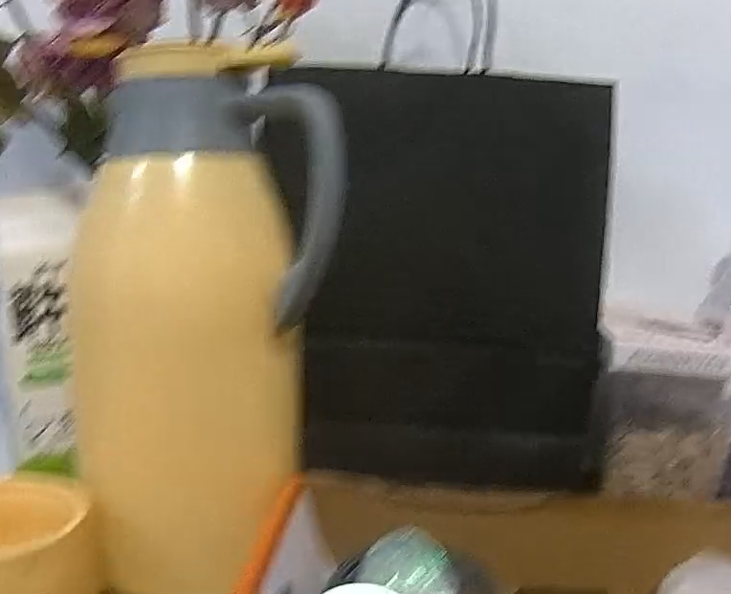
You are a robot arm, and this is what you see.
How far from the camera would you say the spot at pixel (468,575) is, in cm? 33.9 cm
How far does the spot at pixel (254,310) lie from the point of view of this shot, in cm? 36.7 cm
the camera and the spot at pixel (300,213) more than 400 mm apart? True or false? True
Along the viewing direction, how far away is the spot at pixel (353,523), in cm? 39.3 cm
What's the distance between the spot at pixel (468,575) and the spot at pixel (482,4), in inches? 18.4 in
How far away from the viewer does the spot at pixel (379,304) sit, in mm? 516 mm
